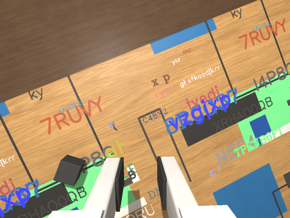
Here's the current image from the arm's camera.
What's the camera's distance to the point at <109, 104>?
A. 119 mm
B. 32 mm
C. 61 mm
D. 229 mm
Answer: D
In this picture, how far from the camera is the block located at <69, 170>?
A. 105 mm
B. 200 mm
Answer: B
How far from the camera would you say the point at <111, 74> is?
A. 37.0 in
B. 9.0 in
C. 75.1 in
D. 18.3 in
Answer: B
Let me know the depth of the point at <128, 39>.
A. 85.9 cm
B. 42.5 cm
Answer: A
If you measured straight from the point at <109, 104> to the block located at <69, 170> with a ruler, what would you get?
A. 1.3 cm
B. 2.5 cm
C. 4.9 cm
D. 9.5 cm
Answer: D
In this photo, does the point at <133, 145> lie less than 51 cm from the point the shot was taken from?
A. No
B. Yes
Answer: B
